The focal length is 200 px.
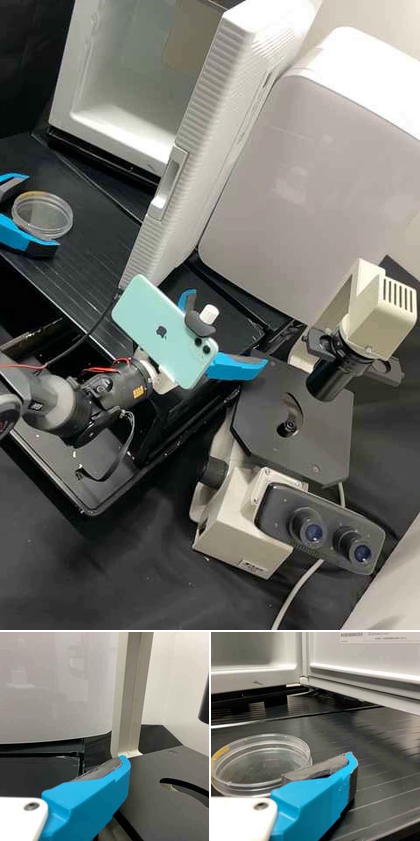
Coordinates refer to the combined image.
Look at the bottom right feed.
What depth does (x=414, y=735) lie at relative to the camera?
0.288m

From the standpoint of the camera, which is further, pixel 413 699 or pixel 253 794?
pixel 413 699

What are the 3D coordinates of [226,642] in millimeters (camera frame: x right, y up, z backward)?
(-262, 276, -588)

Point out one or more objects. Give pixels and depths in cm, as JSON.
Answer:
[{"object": "dish", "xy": [259, 762], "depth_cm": 21.7}]

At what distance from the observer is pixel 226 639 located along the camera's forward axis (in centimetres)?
58.7

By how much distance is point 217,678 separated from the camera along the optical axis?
0.344 metres

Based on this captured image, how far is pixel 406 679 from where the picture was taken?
0.797ft

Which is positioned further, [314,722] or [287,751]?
[314,722]

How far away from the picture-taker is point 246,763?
0.700ft

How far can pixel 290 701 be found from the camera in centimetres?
45.6

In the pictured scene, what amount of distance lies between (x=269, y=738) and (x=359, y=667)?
0.187 metres

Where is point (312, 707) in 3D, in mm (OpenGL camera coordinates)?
(-6, 60, -413)

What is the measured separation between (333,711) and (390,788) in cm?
23.4

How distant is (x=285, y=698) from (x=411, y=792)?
0.346 metres

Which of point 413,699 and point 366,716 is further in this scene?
point 366,716

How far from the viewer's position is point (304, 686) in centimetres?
48.7

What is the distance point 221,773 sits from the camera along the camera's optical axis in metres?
0.189

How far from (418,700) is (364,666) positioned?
10.4 cm
